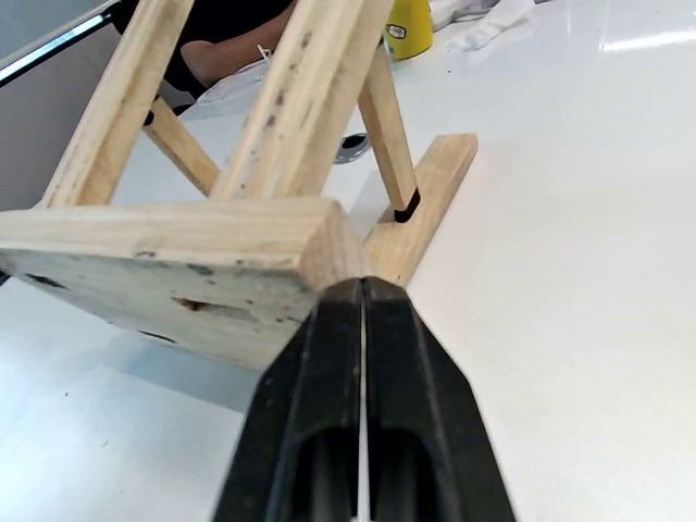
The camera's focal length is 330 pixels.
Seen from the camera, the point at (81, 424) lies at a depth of 26.2 cm.
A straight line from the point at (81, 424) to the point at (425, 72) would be 54.8 cm long.
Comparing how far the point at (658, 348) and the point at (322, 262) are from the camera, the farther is the point at (658, 348).
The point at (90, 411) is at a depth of 26.7 cm.
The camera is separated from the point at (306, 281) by 8.8 cm.
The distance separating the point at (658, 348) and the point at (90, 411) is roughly 38.5 cm.
